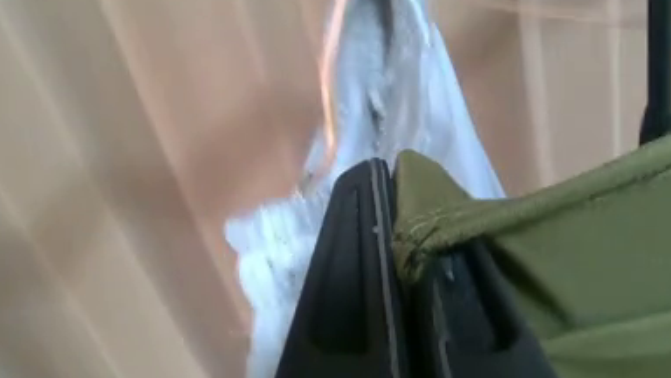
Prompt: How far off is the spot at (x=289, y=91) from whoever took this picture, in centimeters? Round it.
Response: 52 centimeters

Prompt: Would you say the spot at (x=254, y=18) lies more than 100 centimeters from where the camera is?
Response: no

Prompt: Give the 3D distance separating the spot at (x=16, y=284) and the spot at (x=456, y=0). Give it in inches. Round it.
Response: 19 inches

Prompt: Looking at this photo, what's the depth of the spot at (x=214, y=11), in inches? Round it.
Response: 18 inches

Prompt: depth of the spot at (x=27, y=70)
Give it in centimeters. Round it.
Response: 40 centimeters

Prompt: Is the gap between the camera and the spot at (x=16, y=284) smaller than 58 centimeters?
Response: yes

